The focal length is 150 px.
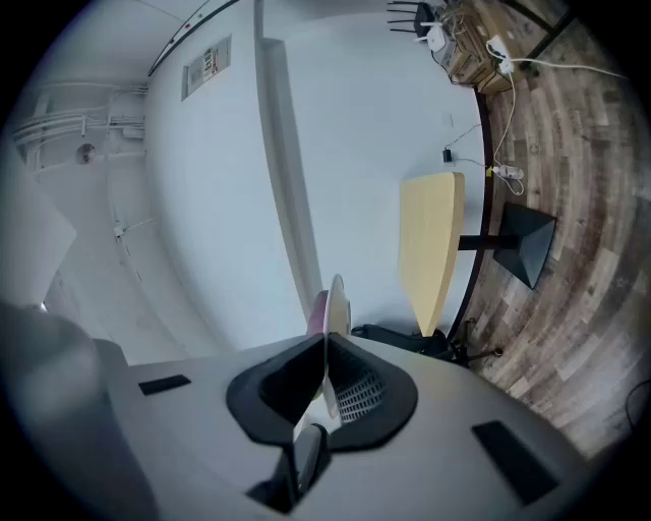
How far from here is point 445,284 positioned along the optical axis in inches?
16.47

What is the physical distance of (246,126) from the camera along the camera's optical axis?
0.725 meters

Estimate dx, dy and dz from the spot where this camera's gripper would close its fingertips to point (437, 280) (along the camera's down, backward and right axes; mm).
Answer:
(19, -339, 380)

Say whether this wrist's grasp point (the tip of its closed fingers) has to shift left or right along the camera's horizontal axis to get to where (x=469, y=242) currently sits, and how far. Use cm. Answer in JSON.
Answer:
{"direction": "right", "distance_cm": 70.9}

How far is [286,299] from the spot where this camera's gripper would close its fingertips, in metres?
1.216

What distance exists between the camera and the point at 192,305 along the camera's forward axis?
67.82 inches

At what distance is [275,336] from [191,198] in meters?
1.571

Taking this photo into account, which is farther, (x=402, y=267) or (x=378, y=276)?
(x=378, y=276)

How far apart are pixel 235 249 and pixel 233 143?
0.781 meters

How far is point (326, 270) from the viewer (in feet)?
4.074

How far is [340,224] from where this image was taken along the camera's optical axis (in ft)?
3.488

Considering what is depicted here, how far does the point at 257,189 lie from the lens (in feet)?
2.938

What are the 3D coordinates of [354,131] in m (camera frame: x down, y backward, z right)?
(-0.792, -0.789, 0.176)

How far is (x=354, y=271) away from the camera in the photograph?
3.923 ft

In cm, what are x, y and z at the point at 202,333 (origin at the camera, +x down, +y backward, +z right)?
(112.0, -180.8, -185.4)

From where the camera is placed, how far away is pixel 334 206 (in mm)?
1017

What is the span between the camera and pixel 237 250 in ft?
3.720

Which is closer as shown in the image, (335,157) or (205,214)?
(335,157)

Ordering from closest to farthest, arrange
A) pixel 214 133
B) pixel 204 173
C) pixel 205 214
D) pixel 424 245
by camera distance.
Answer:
pixel 424 245 → pixel 214 133 → pixel 204 173 → pixel 205 214

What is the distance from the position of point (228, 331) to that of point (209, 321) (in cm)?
36.7

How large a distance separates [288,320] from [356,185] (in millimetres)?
1255

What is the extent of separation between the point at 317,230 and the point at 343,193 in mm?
318

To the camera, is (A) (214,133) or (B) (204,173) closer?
(A) (214,133)

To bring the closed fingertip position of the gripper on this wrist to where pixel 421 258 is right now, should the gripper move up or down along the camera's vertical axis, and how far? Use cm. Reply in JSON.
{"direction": "up", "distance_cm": 5.2}

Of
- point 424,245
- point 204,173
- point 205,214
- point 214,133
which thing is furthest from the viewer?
point 205,214

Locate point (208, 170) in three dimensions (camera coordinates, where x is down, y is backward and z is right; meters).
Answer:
(-0.664, -0.890, -0.888)

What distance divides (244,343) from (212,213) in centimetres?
170.7
